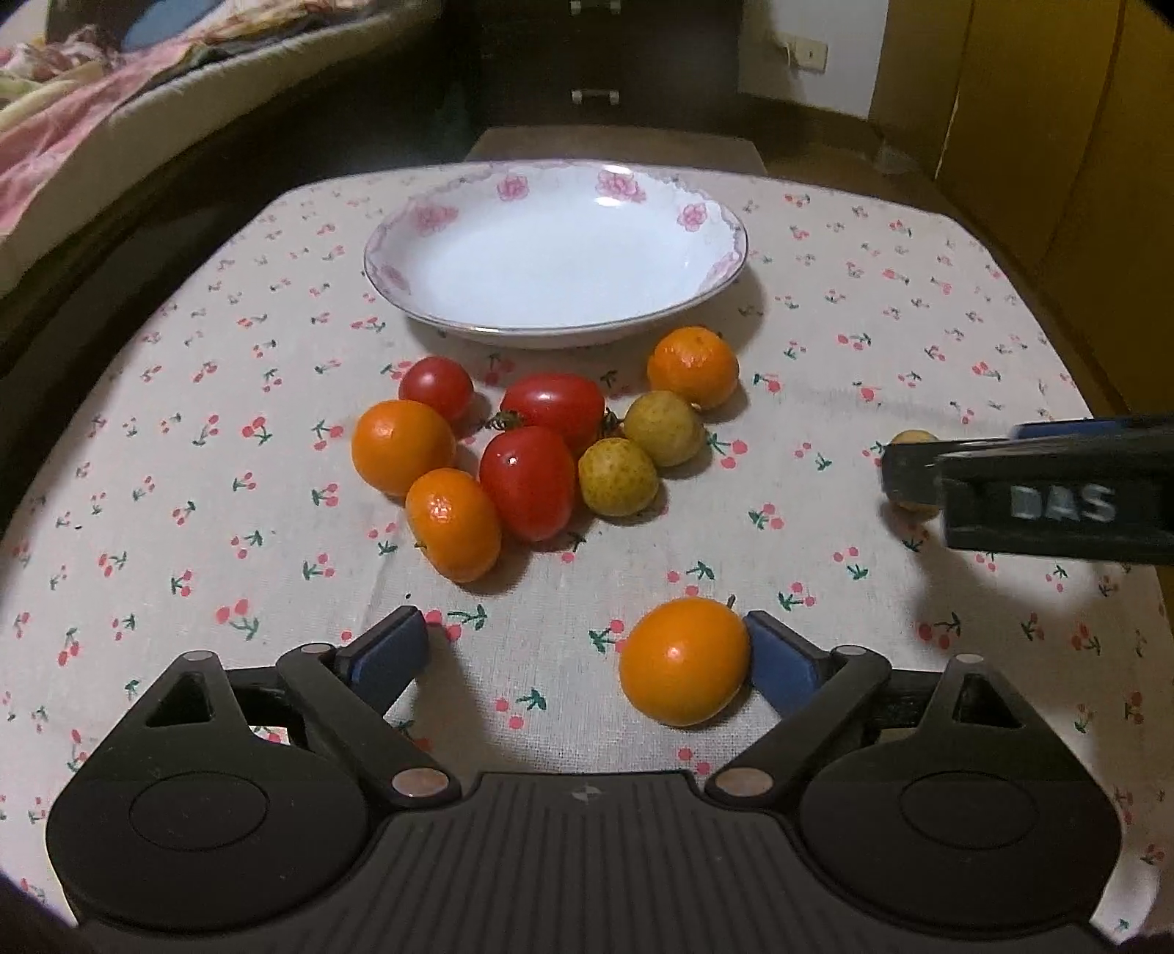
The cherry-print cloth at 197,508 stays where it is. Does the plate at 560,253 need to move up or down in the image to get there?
Down.

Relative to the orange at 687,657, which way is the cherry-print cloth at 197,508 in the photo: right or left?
Left.

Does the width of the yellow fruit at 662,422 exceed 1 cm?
Yep.

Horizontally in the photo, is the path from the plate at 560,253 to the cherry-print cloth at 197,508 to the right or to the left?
Left.

